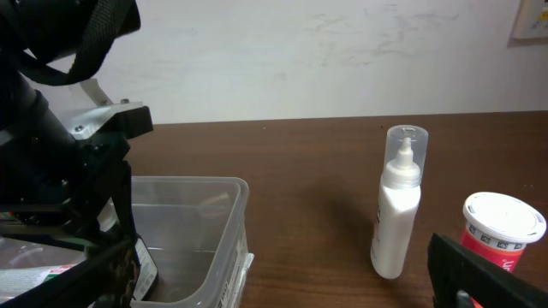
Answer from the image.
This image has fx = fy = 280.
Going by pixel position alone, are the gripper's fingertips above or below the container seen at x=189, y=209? below
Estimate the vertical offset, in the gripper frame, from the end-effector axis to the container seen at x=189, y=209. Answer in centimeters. 10.3 centimeters down
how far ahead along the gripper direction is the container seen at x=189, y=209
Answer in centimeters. ~16.8 centimeters
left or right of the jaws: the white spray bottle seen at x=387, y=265 right
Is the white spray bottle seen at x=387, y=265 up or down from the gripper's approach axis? down
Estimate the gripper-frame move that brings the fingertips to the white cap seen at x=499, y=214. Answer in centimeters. 15.4 centimeters right, 4.4 centimeters down and 8.1 centimeters forward
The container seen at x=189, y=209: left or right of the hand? left
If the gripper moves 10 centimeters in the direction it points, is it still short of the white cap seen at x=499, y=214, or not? no
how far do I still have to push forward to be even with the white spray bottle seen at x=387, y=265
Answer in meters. ~0.118 meters
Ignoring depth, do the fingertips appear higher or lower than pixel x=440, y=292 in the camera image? higher
